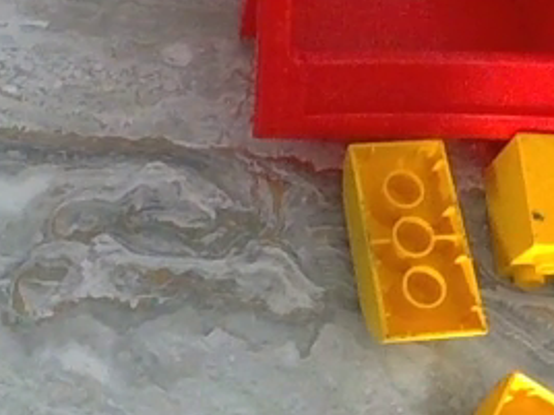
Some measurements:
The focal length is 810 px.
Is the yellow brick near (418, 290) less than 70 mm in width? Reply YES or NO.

YES

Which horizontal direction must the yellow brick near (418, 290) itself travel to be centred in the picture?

left

